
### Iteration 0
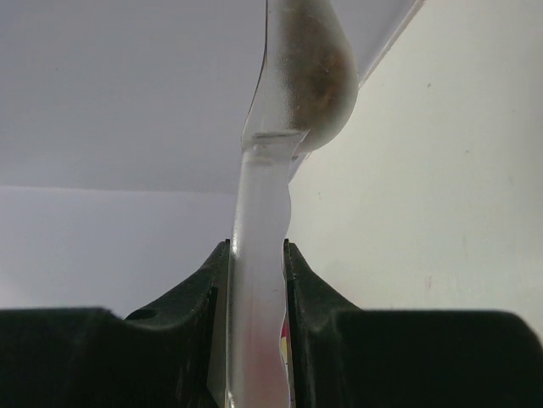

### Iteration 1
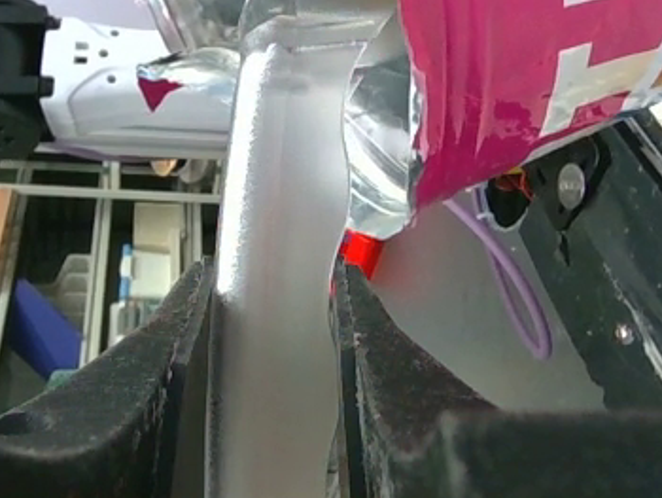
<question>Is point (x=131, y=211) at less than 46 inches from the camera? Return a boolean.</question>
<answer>False</answer>
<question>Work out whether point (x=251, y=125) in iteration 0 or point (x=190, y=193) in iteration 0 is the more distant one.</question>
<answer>Point (x=190, y=193) in iteration 0.</answer>
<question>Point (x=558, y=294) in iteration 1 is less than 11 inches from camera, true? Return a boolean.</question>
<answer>False</answer>
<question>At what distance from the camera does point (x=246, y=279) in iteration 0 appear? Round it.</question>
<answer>5 inches.</answer>
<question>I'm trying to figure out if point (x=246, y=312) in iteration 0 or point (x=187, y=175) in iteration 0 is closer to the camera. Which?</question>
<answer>Point (x=246, y=312) in iteration 0.</answer>
